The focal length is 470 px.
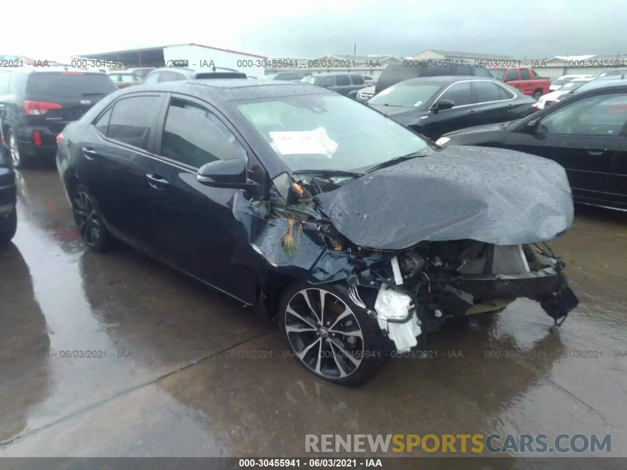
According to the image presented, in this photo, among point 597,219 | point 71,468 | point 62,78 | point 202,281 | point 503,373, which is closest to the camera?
point 71,468

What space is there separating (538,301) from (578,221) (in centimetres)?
287

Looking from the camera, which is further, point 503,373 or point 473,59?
point 473,59

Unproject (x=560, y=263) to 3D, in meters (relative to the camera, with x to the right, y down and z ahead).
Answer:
(1.46, 0.17, 2.81)

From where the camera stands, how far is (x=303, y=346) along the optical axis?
9.50 ft

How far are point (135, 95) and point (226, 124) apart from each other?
1.35 metres

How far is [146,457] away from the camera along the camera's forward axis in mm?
2334

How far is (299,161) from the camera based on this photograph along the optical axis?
2973mm

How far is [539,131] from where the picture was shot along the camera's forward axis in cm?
554

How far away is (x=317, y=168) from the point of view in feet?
9.78

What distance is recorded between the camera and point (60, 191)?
276 inches

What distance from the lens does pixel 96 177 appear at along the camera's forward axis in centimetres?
413

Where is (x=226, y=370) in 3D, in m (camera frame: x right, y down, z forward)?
(-0.54, 0.84, 2.94)

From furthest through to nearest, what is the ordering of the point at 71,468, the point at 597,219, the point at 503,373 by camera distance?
the point at 597,219, the point at 503,373, the point at 71,468

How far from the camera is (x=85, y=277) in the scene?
4.17 metres

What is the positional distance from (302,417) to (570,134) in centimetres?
451

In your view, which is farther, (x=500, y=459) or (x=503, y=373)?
(x=503, y=373)

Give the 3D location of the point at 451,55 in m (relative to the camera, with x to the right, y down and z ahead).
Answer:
(11.84, -15.41, 40.81)

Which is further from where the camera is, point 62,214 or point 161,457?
point 62,214

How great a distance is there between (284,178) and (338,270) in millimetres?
671

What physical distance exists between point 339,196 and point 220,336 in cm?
139

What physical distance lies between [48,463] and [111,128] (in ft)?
8.98

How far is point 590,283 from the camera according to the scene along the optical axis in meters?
3.86
